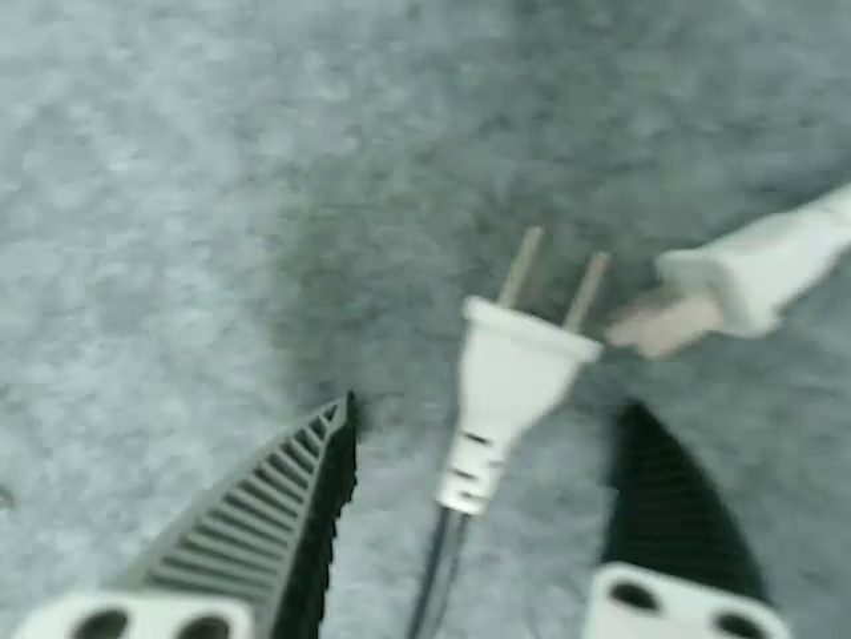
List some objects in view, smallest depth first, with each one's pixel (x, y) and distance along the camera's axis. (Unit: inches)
white power cord connector: [739, 284]; 3.7 in
white power cord connector: [516, 366]; 3.8 in

